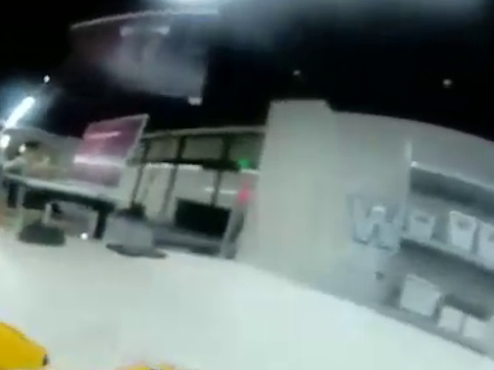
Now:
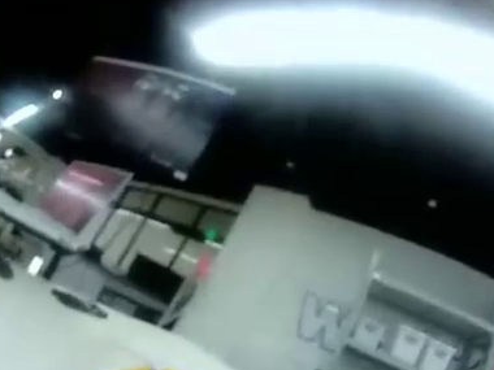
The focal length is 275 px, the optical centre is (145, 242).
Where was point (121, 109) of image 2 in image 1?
[116, 63]
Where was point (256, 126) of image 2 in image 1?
[252, 45]
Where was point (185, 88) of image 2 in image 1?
[170, 23]
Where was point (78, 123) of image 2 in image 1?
[79, 94]
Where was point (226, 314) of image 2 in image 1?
[280, 235]
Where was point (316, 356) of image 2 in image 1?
[375, 258]
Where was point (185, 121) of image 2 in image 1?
[180, 52]
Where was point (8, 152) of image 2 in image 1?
[22, 148]
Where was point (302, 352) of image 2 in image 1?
[360, 257]
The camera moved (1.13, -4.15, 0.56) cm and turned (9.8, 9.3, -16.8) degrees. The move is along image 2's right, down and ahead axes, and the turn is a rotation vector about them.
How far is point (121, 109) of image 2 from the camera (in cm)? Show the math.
Match in image 1: (116, 63)
Lens distortion: too large to triangulate
Estimated depth ~ 81.7 cm
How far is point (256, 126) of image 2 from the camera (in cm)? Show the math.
Match in image 1: (252, 45)
Lens distortion: too large to triangulate
Estimated depth ~ 287.3 cm
